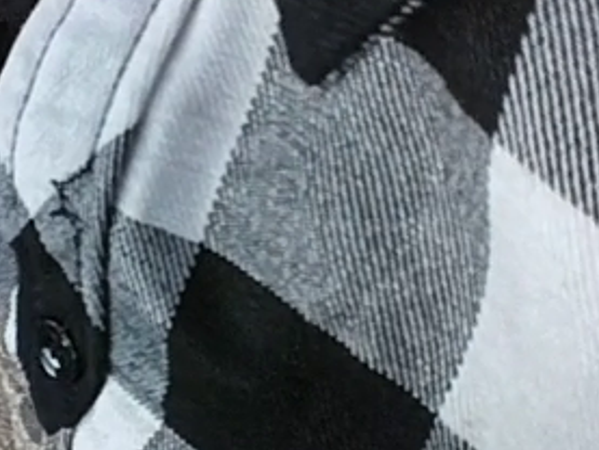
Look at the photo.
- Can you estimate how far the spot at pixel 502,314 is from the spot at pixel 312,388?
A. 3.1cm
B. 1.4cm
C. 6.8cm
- A
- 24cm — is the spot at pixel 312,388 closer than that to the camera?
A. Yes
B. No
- A
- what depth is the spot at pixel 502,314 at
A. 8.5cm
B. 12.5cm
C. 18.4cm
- A
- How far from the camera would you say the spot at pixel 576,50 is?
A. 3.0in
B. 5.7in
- A
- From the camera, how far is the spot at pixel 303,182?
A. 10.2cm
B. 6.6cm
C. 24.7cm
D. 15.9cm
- A
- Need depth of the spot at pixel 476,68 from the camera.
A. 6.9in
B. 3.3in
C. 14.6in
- B
